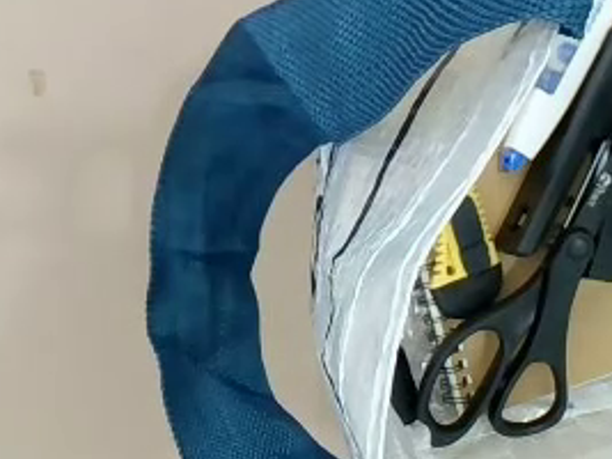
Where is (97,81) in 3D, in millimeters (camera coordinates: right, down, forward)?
(-100, -71, 383)

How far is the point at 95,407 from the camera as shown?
38.6cm

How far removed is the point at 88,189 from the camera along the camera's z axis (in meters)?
0.384

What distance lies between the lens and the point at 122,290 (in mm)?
386

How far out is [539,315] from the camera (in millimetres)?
295

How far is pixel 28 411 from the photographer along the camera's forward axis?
0.383 m

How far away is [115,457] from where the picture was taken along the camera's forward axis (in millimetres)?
386

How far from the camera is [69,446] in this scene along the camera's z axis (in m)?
0.384

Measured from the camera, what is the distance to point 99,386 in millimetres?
386

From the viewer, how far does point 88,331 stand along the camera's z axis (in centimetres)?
38.5
